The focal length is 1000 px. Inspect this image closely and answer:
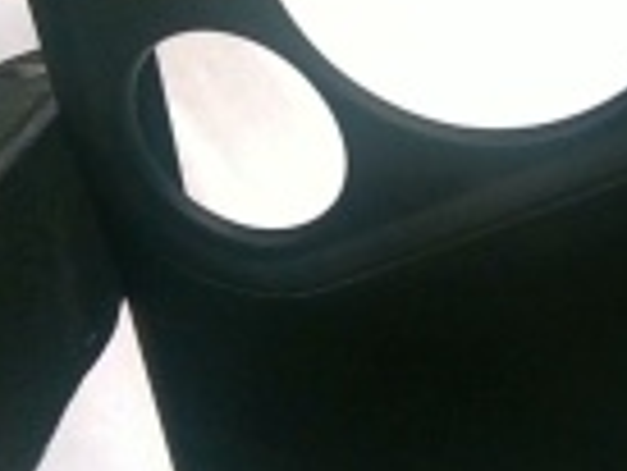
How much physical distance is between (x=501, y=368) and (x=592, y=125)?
0.076 ft

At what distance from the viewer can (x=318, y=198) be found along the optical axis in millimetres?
270

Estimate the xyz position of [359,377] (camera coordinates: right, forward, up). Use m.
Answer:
(0.004, 0.088, -0.012)

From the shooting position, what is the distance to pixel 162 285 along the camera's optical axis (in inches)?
3.49

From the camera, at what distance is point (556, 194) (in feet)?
0.247

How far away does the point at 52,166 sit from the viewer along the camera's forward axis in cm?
8.3

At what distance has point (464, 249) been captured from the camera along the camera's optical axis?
7.9cm

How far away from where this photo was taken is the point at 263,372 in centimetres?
9.0

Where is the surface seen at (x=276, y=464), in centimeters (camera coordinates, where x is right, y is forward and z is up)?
(-0.3, 9.5, -2.1)

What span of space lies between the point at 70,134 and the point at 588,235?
43 millimetres

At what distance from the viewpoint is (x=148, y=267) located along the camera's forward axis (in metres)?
0.088

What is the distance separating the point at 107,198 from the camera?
86mm

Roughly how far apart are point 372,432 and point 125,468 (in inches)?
6.77

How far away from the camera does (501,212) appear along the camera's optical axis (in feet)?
0.253

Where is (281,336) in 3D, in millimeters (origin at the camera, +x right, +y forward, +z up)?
(-2, 88, -8)

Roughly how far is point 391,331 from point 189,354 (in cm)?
1.9

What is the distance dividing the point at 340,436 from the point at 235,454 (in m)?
0.011
